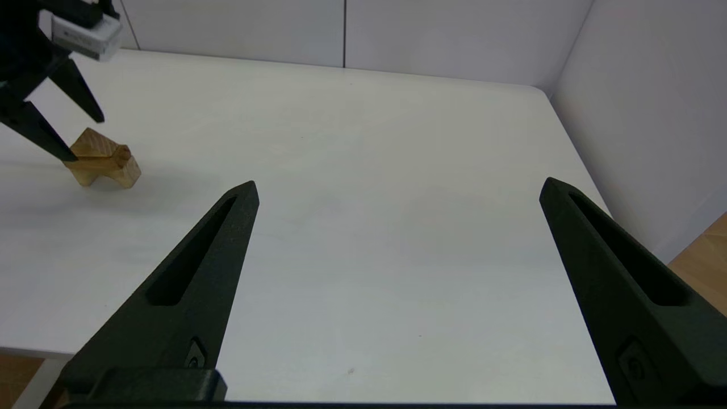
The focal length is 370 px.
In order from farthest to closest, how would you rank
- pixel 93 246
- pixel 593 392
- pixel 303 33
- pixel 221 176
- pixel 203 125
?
1. pixel 303 33
2. pixel 203 125
3. pixel 221 176
4. pixel 93 246
5. pixel 593 392

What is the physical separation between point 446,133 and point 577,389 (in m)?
0.336

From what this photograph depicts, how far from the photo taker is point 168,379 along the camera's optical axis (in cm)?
5.9

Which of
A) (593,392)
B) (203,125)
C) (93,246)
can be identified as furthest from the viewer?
(203,125)

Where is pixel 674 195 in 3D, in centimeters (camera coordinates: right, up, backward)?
(31.0, 1.1, -36.4)

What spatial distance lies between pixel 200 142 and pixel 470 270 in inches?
14.02

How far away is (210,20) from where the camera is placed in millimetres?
580

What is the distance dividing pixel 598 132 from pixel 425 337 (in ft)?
1.269

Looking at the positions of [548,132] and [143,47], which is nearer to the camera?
[548,132]

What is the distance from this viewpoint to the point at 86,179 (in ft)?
1.275

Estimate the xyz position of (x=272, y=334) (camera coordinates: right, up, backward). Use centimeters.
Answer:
(-7.3, -10.1, -29.0)

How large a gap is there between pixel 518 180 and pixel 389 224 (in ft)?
0.593

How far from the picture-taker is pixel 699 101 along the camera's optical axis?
1.131 feet

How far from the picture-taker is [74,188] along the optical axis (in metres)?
0.391

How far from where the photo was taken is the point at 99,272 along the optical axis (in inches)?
12.60

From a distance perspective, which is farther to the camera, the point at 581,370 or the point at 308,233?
the point at 308,233

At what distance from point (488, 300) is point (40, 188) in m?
0.472

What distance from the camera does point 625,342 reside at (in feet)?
0.251

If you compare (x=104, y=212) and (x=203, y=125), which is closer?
(x=104, y=212)

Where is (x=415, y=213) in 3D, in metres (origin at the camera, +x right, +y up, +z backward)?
(0.055, -0.007, -0.395)

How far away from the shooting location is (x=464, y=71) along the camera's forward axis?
1.985 feet

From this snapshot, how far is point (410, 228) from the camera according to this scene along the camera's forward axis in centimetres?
37.9

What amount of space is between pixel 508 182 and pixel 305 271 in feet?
0.872
